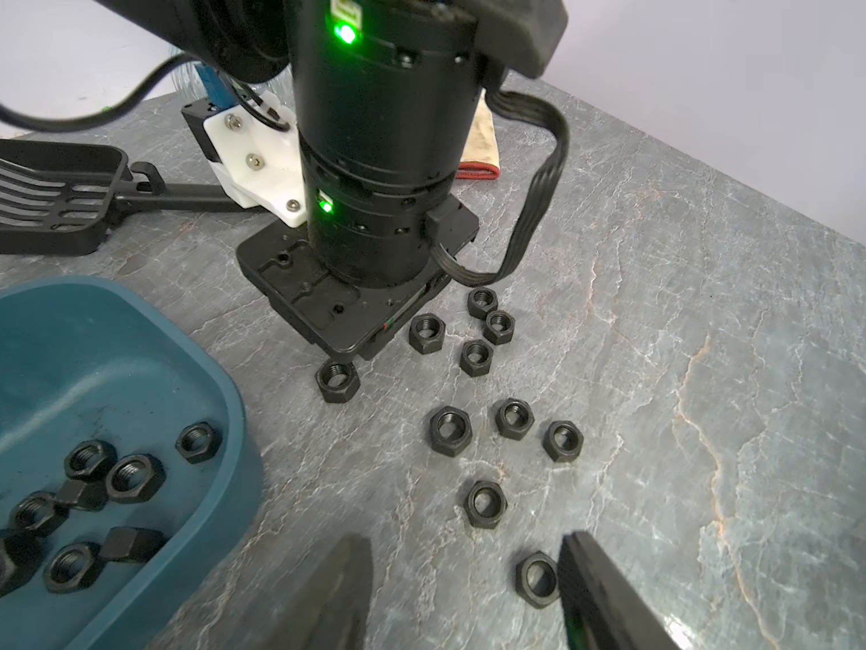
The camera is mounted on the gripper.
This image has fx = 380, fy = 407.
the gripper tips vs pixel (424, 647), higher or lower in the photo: Higher.
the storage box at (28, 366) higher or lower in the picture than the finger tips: Higher.
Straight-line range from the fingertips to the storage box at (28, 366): 25.5cm.
